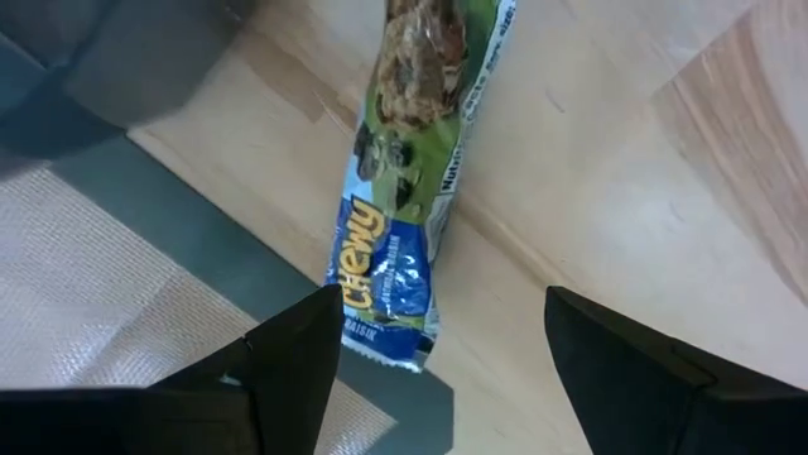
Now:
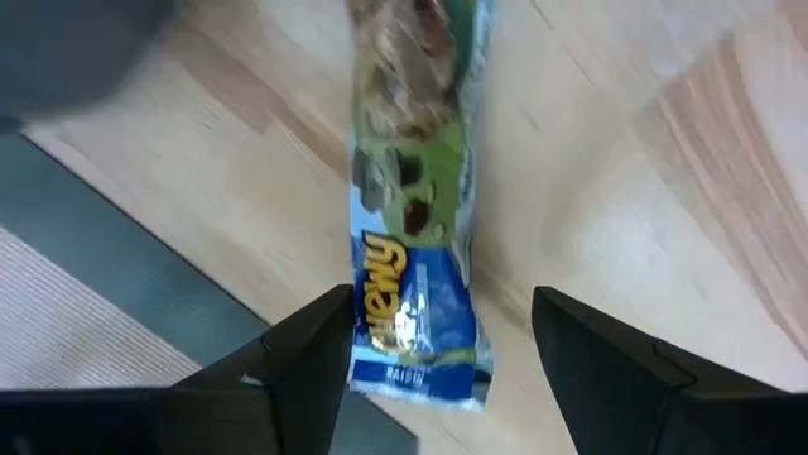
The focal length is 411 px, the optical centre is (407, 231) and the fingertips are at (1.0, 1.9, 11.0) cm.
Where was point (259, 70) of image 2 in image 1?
[311, 64]
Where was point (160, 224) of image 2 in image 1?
[218, 195]
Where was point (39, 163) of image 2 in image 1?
[133, 156]
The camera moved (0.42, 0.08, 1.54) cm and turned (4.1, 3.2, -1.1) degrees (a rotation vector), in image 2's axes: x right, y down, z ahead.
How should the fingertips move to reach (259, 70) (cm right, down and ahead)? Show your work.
Match in image 1: (311, 64)
Lens distortion: small
Corrected for the turn = (311, 64) rotated by (-4.1, -3.2, 1.1) degrees = (292, 93)
Disparity in x = 292 - 259 = 33 px
Pixels from centre = 292 - 407 = -115 px
Depth = (focal length * move right - pixels from centre * move ahead) / disparity = (411 * 0.42 - (-115) * 1.54) / 33 = (172.62 - (-177.1)) / 33 = 349.72 / 33 = 10.6 cm
Right of the camera = (x - centre x) * depth / focal length = (259 - 407) * 10.6 / 411 = -3.8 cm
Down from the camera = (y - centre y) * depth / focal length = (70 - 231) * 10.6 / 411 = -4.2 cm
From the fingertips = (right, down, depth) - fingertips = (-3.8, -4.2, 10.6) - (1.0, 1.9, 11.0) = (-4.8, -6.1, -0.4) cm
Would closing now pinch that exact spot? no
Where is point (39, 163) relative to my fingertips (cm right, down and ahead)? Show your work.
Match in image 1: (133, 156)
Lens distortion: small
Corrected for the turn = (133, 156) rotated by (-4.1, -3.2, 1.1) degrees = (103, 178)
Disparity in x = 103 - 39 = 64 px
Pixels from centre = 103 - 407 = -304 px
Depth = (focal length * move right - pixels from centre * move ahead) / disparity = (411 * 0.42 - (-304) * 1.54) / 64 = (172.62 - (-468.16)) / 64 = 640.78 / 64 = 10.0 cm
Right of the camera ~ -9.1 cm
Down from the camera ~ -1.7 cm
From the fingertips = (right, down, depth) - fingertips = (-9.1, -1.7, 10.0) - (1.0, 1.9, 11.0) = (-10.1, -3.6, -1.0) cm
Would closing now pinch that exact spot? no
